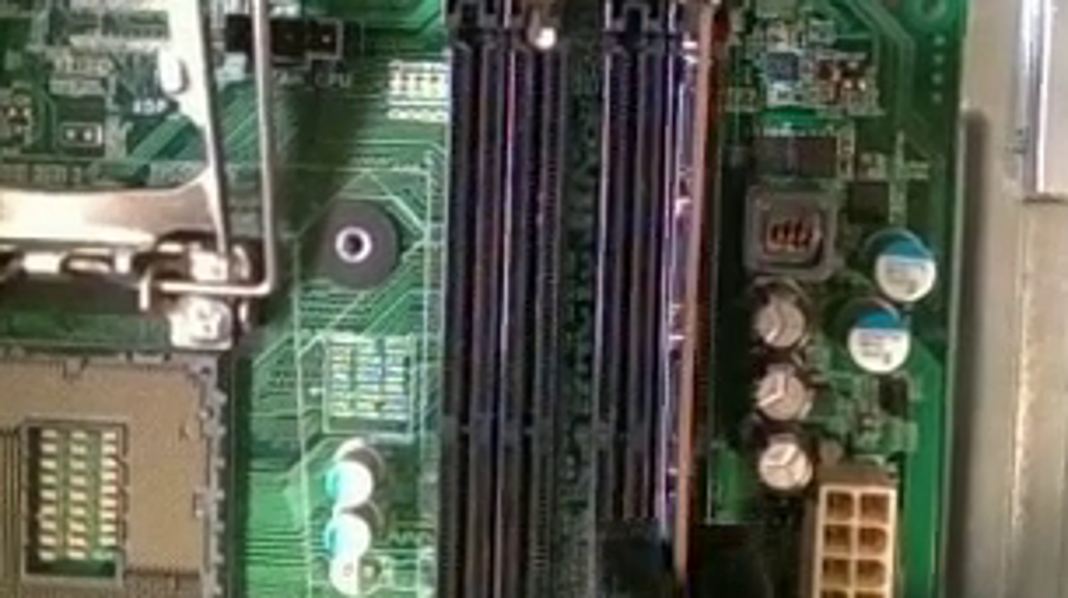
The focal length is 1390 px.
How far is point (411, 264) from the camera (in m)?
0.19
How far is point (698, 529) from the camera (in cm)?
17.3
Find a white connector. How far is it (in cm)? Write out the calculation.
Pixel: (852, 550)
Opposite edges: (808, 553), (896, 557)
Apparent span = sqrt((896 - 808)^2 + (557 - 553)^2) = 88 px
True span: about 1.1 cm
Depth = focal length * true span / apparent span = 1390 * 1.1 / 88 = 17.4 cm
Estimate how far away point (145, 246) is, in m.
0.18
